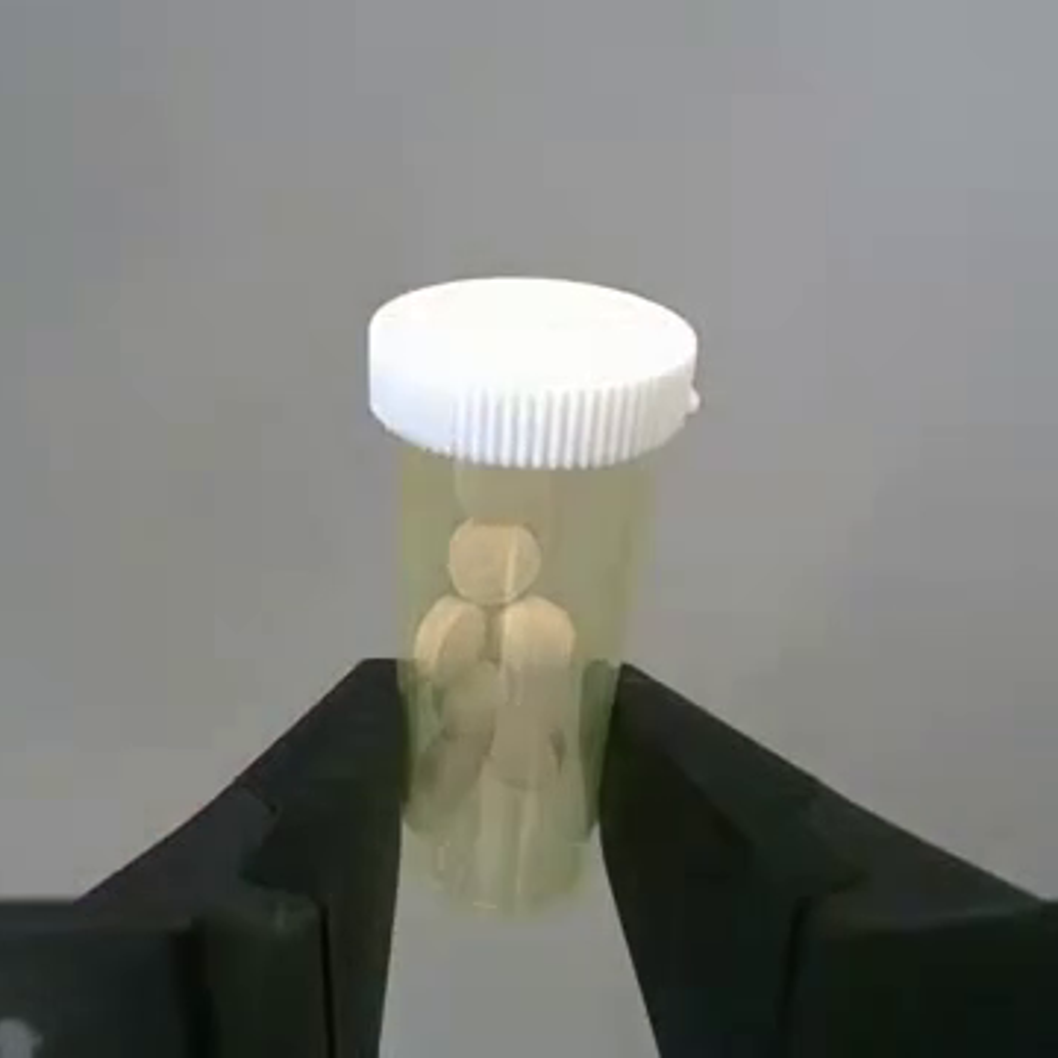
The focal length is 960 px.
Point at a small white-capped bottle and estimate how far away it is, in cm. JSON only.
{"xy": [530, 368], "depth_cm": 7.1}
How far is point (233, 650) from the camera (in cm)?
17.3
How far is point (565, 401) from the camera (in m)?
0.068
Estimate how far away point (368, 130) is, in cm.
15.3
